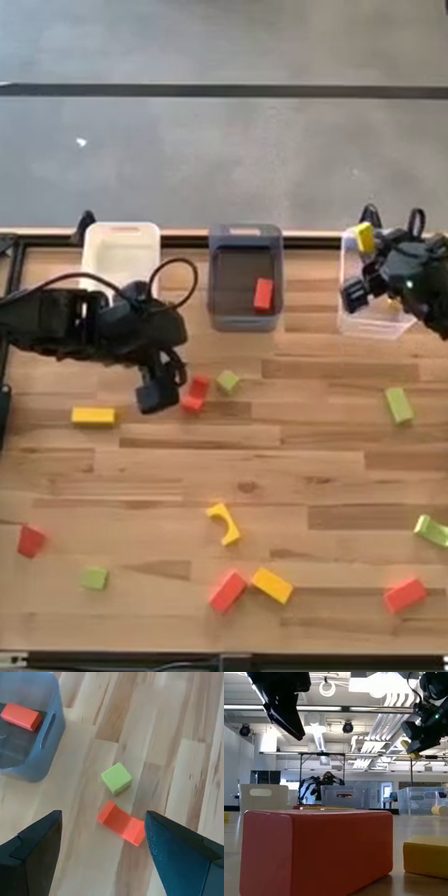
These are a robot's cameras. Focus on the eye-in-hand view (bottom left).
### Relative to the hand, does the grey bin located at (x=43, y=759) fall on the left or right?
left

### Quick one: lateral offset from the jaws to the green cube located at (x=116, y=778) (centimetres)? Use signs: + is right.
+2.6

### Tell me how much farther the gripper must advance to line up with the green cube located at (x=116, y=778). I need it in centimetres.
15.7

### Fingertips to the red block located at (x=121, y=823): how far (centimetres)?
16.0

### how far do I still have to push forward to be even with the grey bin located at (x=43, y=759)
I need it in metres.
0.173

